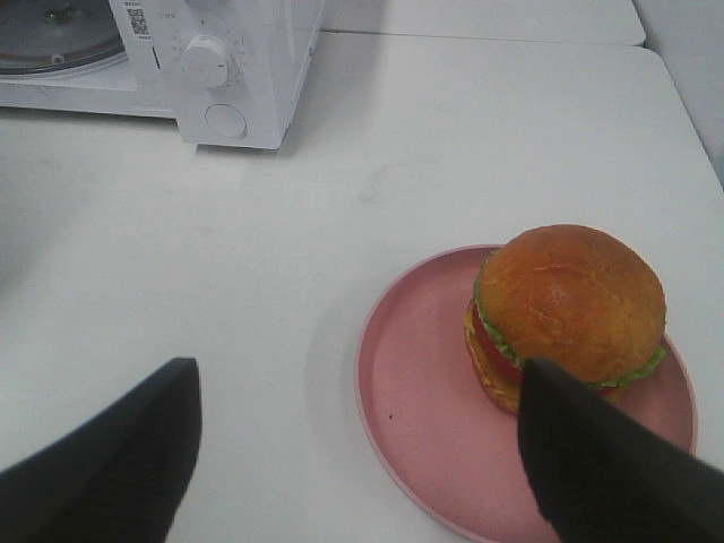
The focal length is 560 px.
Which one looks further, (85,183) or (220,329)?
(85,183)

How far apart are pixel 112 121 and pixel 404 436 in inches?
16.95

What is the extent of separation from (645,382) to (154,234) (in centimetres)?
38.6

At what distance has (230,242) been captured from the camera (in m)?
0.470

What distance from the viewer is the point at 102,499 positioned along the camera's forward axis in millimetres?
74

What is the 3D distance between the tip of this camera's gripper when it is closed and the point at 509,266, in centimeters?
20.7

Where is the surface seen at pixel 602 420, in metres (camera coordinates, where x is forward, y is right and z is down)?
(0.092, 0.039, 0.028)

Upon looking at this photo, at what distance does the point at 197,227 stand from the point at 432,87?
30.0 centimetres

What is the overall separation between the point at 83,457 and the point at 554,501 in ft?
0.261

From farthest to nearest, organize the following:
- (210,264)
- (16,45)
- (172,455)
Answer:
(16,45) > (210,264) > (172,455)

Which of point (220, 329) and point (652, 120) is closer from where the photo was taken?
point (220, 329)

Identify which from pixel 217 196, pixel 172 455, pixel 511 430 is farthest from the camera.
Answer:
pixel 217 196

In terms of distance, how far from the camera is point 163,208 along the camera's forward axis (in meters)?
0.496

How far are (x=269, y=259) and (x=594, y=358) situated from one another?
262 mm

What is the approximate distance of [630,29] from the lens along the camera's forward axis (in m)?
0.692

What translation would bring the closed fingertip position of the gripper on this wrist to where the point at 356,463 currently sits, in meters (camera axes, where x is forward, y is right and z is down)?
(0.231, -0.003, 0.101)

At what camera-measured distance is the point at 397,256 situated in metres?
0.460

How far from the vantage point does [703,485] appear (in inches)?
2.91

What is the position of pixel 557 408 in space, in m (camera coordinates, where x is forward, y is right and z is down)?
(0.102, 0.035, 0.028)

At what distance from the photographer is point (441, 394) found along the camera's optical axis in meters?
0.377

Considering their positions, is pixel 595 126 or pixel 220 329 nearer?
pixel 220 329

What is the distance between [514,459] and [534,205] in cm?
23.3

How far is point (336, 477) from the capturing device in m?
0.346

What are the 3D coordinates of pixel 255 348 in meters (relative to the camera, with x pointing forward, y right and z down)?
(0.404, -0.076, 0.070)

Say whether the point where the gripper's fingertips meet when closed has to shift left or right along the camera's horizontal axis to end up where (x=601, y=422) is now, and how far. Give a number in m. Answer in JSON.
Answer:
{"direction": "right", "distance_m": 0.038}

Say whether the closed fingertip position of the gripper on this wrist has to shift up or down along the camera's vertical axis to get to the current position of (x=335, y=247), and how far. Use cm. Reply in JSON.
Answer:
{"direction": "up", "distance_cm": 3.4}

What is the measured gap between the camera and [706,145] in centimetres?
55.9
